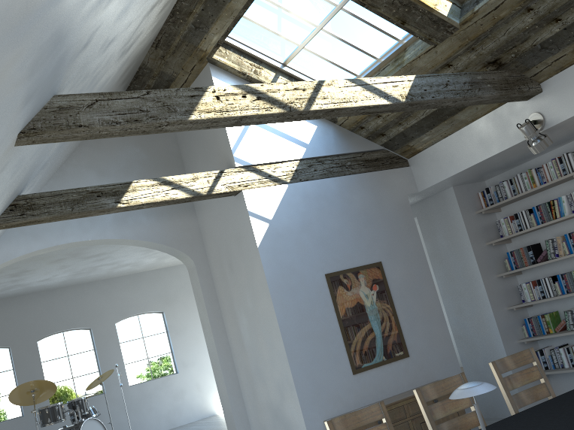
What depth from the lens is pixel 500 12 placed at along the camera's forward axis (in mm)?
5471

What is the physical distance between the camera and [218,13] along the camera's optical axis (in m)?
6.20

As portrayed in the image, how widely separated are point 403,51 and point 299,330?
2.88 meters

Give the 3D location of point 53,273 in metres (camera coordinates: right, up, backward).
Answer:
(-3.63, -0.90, -10.27)

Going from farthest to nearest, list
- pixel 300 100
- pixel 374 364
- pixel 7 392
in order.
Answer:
pixel 7 392, pixel 374 364, pixel 300 100

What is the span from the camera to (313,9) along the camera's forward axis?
6319 mm

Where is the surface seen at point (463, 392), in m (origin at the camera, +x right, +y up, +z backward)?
(0.90, -0.91, -3.42)

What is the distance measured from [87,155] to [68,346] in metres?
5.53

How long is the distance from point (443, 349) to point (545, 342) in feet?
4.74

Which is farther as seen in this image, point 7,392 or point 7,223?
point 7,392

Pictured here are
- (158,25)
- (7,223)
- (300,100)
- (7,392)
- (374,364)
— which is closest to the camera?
(300,100)

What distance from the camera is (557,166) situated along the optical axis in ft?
23.5

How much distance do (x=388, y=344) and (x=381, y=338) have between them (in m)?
0.11

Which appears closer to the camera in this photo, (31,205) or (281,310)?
(31,205)

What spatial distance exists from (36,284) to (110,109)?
7567 mm

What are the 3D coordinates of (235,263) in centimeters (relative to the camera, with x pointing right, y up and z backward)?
(-54, -51, -705)

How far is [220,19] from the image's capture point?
247 inches

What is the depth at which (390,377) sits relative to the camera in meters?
6.85

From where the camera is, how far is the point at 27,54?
9.26 feet

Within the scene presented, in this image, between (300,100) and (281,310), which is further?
(281,310)

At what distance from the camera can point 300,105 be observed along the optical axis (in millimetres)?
4826

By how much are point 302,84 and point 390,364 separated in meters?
3.36

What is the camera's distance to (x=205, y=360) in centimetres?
1269
